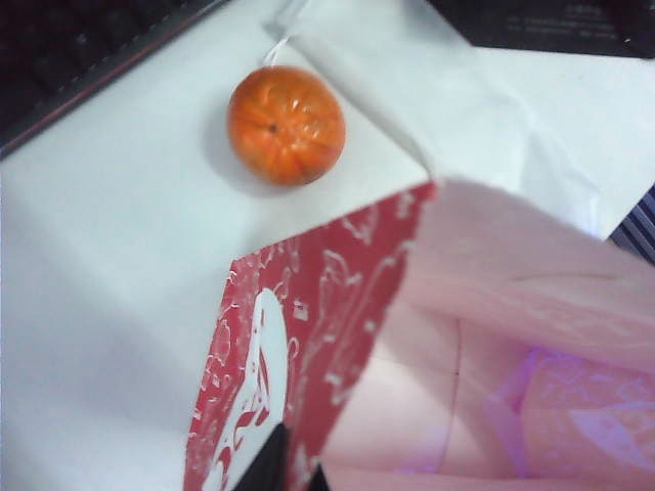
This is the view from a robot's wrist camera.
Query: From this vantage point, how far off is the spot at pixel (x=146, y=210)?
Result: 322 millimetres
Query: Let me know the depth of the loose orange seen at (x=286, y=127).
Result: 282 millimetres
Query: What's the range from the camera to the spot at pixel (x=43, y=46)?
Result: 280 millimetres
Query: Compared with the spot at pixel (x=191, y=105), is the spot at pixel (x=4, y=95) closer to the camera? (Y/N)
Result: Y
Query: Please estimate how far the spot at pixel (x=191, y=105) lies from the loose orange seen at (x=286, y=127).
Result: 94 millimetres
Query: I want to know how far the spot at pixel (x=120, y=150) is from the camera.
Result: 321 millimetres
